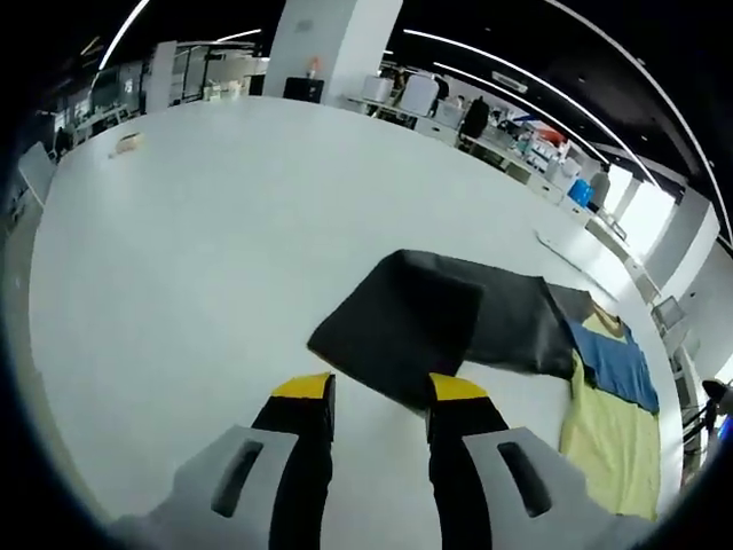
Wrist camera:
Checking: how far is the power strip @ (568, 261) from my camera right now in inches? -> 14.7
What's the range from the camera to the point at (459, 215) in inches? -> 13.3
Is the separation between the white table @ (195, 252) and the camera under 3.5 inches? -> nope
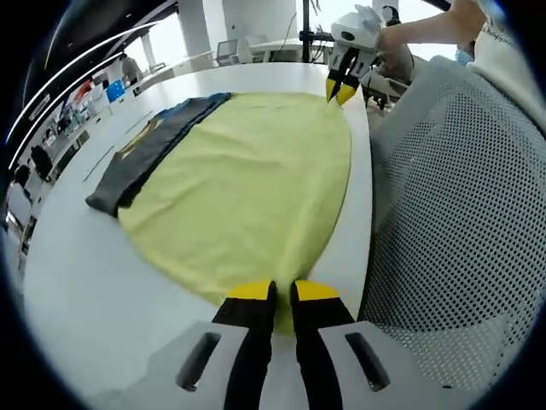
Checking: how far is the pale yellow fabric garment @ (247, 188) from my camera right now in inches? -> 7.0
What's the range from the camera to the point at (245, 131) in inches? -> 9.5
Is the separation between the point at (319, 221) and the camera under 8 inches? -> yep
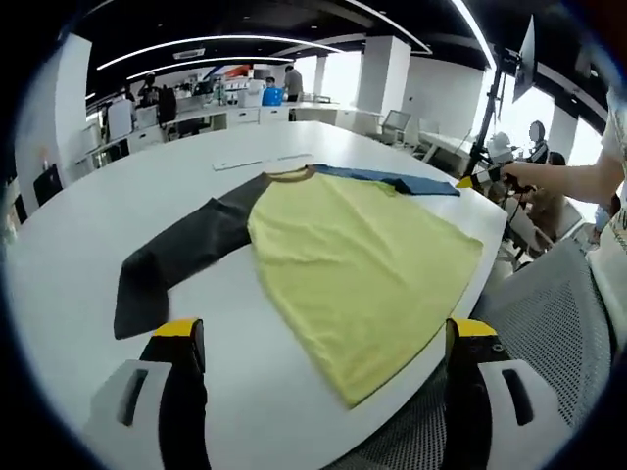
Checking: how far is the point at (367, 303) from my camera right now in inches? -> 8.6
What's the range from the camera to the garment @ (362, 265) in inches? -> 10.4
Is the separation between the point at (445, 126) and the camera under 90 inches? -> nope
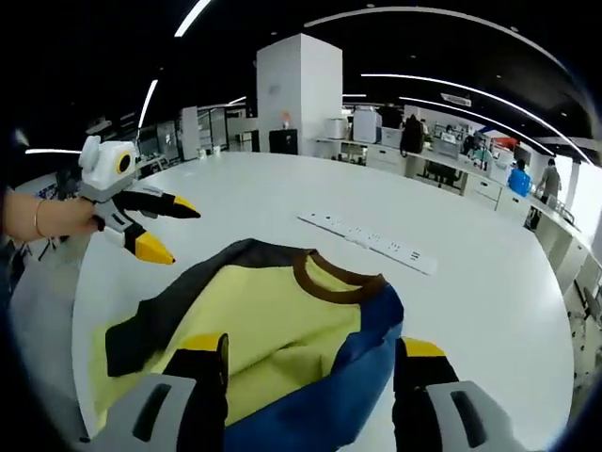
Checking: how far is the shirt @ (273, 320) from my camera right now in inches? -> 8.6
What's the range from the camera to the point at (174, 389) in inches? -> 1.8
Is the separation between the point at (266, 267) and the camera under 7 inches? -> nope
